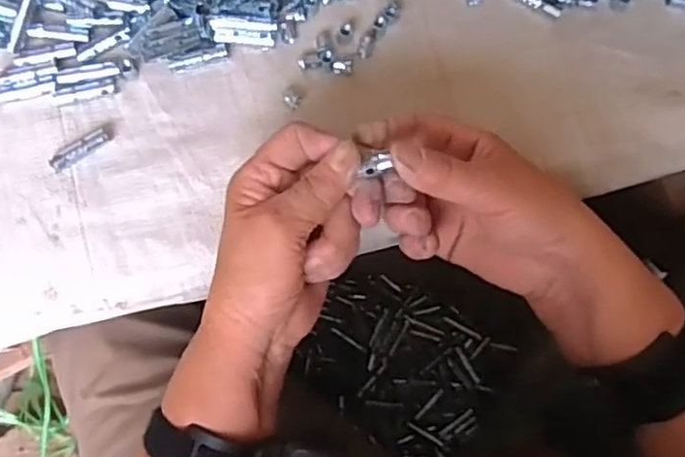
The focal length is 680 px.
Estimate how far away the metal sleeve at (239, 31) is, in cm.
47.7
